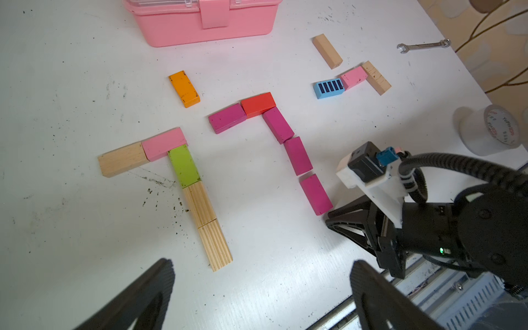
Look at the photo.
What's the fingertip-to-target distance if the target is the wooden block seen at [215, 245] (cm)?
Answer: About 18.4 cm from the wooden block seen at [215, 245].
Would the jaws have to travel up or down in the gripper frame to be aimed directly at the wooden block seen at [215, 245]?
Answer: To aim directly at the wooden block seen at [215, 245], the end effector must shift, in its own frame, down.
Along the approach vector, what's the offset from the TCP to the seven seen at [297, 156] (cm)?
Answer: 22.6 cm from the fingertips.
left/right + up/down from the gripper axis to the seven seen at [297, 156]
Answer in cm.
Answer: To line the gripper up with the seven seen at [297, 156] in its own frame, it should move 5.8 cm right and 4.3 cm down.
